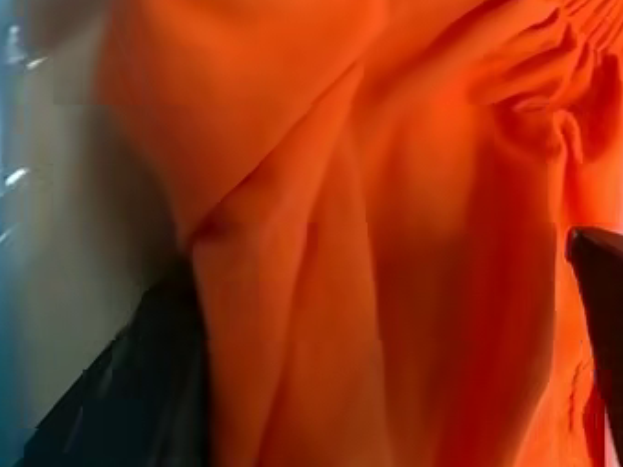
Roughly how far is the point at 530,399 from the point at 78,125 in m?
0.071

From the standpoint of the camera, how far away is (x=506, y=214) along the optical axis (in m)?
0.111

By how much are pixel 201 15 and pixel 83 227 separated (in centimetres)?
2.9

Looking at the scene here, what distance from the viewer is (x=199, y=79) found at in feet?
0.235

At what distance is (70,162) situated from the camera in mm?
84

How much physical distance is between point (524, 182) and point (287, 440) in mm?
58

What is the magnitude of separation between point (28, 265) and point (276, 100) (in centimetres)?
3.5

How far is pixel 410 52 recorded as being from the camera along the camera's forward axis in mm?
100

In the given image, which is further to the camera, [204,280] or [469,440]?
[469,440]

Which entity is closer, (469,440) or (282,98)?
(282,98)

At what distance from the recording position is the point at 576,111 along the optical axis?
123 millimetres

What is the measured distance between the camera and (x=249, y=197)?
0.074m

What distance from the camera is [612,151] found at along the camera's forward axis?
0.130 metres

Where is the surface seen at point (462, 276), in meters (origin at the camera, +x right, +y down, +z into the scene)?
(0.023, 0.006, 0.109)

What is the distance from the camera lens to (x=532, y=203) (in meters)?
0.111

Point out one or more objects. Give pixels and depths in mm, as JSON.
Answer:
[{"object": "cloth", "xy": [412, 118], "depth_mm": 103}]

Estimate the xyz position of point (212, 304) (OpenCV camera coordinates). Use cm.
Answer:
(-1.0, 0.7, 7.2)
